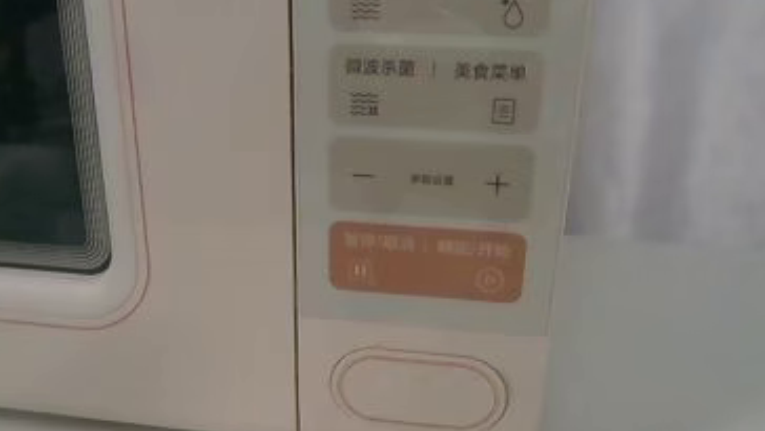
1. Length of the orange key? Give it in cm.
Maybe 5.8 cm.
2. how long is the button
Give it in cm.
About 5.6 cm.
